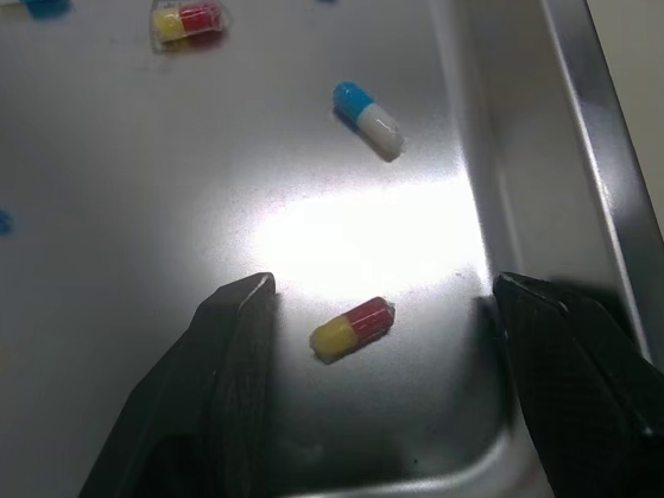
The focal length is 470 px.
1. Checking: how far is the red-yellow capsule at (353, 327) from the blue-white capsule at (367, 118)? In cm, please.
Somewhere around 5 cm.
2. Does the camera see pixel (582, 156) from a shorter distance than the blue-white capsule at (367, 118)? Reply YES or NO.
YES.
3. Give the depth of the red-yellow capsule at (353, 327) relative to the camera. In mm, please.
Close to 102 mm.
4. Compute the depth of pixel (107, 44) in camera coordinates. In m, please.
0.13 m or so.
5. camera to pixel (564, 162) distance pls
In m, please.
Maybe 0.10 m.
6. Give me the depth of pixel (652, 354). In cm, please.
It's 8 cm away.
